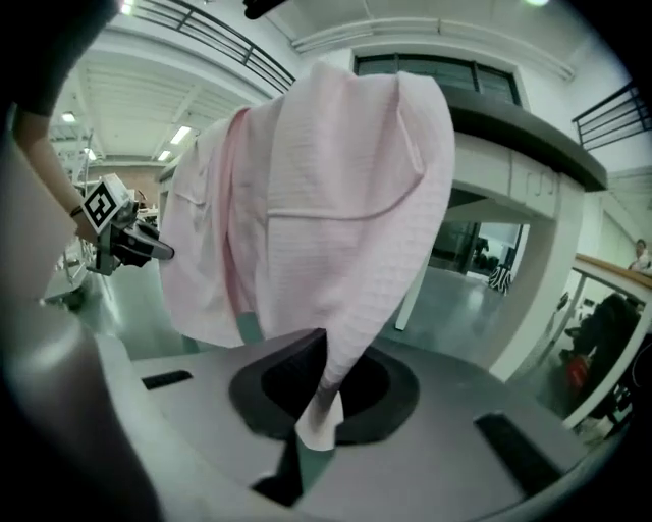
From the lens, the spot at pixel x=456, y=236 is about 212.3cm away.
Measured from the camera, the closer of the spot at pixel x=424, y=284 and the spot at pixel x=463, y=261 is the spot at pixel x=424, y=284.
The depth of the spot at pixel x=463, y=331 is 86.9cm.
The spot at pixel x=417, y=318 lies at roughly 104.3cm from the camera.
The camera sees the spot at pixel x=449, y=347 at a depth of 74.5cm.
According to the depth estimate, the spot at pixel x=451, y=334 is 85.3cm from the camera.
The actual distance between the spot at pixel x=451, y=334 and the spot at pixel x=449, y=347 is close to 15.3cm.
